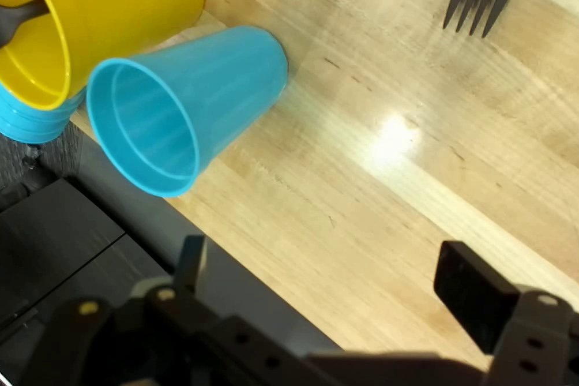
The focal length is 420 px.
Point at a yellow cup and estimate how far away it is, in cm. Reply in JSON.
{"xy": [92, 30], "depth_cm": 21.3}
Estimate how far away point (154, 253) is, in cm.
247.6
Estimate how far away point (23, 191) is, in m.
2.54
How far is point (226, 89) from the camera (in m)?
0.22
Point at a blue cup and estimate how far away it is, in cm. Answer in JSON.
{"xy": [179, 97], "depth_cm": 18.9}
